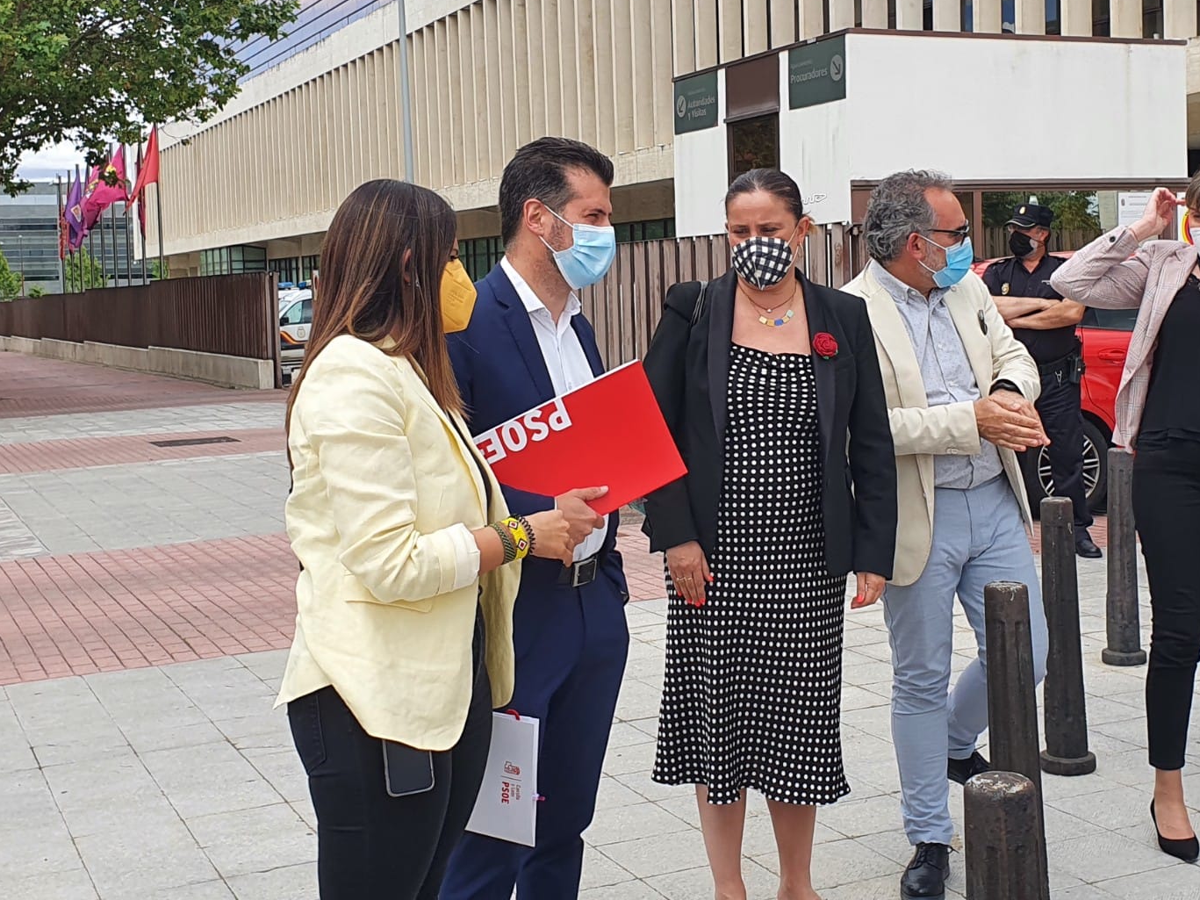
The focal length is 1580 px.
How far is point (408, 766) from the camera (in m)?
2.71
